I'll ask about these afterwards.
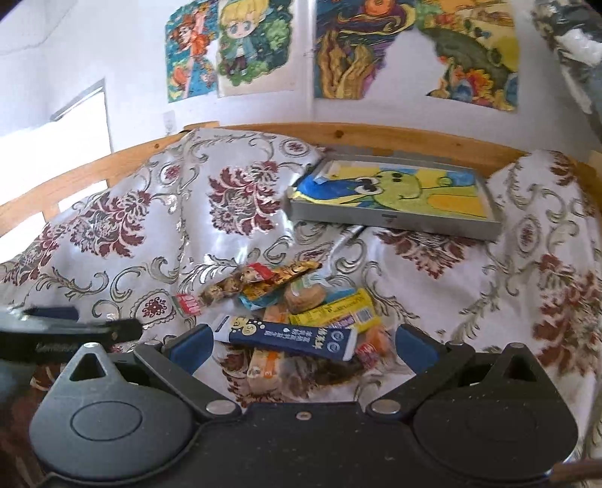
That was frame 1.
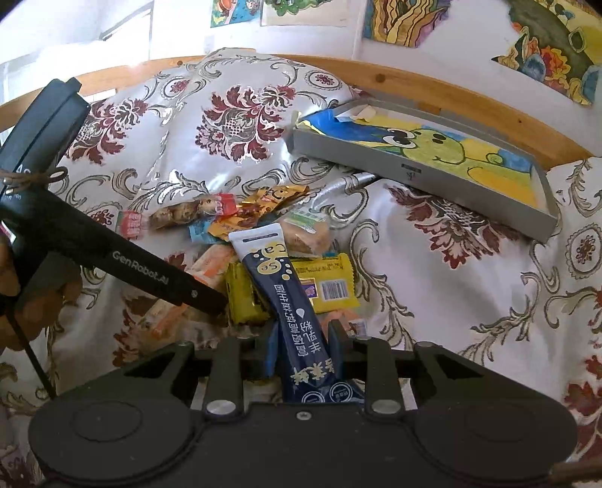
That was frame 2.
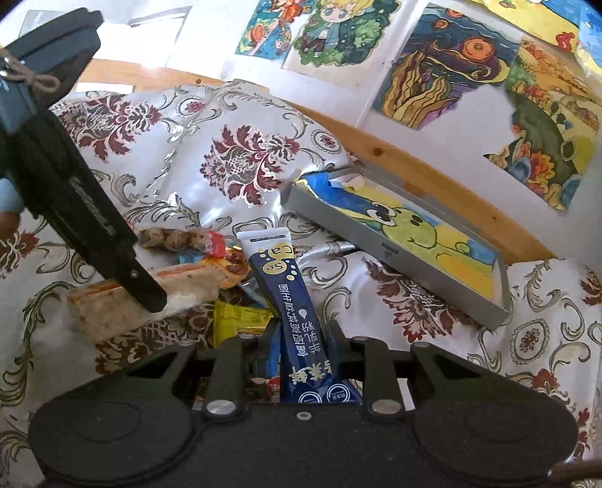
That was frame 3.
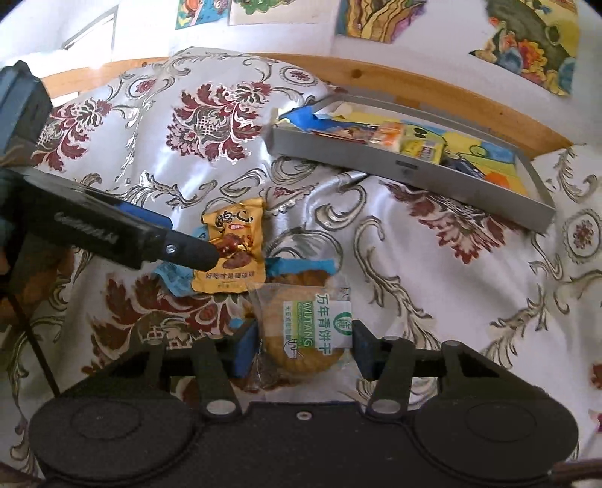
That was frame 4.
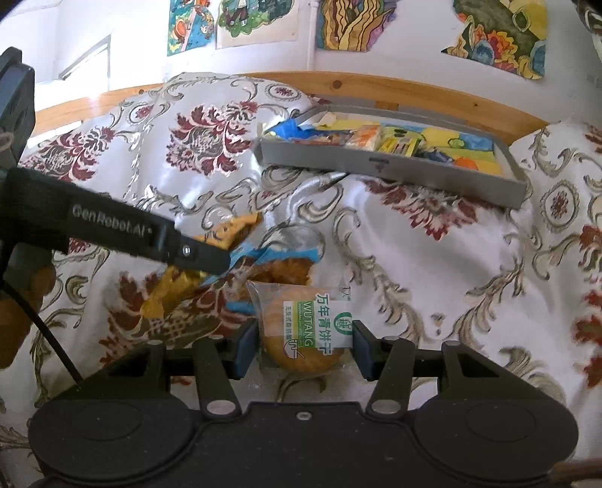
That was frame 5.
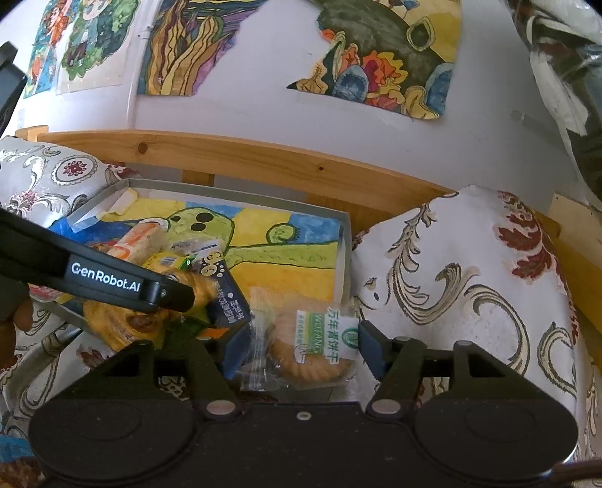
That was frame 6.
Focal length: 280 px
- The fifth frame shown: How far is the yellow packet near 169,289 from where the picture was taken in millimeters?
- About 165 mm from the camera.
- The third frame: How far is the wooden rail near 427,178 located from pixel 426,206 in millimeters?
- Estimated: 60 mm.
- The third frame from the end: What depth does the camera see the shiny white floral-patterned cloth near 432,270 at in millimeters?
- Close to 219 mm.
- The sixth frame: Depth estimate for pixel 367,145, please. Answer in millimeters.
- It's 392 mm away.
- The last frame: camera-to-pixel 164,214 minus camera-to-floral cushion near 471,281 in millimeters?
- Roughly 181 mm.
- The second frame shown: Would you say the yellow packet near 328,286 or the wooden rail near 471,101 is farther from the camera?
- The wooden rail.
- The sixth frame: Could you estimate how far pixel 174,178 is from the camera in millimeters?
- Roughly 383 mm from the viewpoint.
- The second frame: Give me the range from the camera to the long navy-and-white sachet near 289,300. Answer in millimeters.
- Maybe 153 mm.
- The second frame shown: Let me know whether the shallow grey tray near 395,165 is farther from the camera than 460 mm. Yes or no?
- No
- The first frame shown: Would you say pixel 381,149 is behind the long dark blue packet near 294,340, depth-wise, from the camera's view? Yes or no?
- Yes
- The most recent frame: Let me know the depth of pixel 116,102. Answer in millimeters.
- It's 395 mm away.
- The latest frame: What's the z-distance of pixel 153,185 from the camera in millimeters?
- Depth: 374 mm.
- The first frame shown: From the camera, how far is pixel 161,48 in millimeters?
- I'd estimate 710 mm.
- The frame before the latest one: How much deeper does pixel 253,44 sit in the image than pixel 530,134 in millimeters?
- Estimated 253 mm.
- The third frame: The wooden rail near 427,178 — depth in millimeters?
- Maybe 524 mm.
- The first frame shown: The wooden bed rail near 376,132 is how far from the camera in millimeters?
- Around 588 mm.
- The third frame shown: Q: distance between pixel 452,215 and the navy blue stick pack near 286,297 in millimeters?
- The distance is about 488 mm.
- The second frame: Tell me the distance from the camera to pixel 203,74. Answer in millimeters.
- It's roughly 403 mm from the lens.
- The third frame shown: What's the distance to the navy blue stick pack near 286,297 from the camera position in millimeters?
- I'd say 155 mm.
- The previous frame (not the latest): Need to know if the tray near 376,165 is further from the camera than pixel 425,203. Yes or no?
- Yes
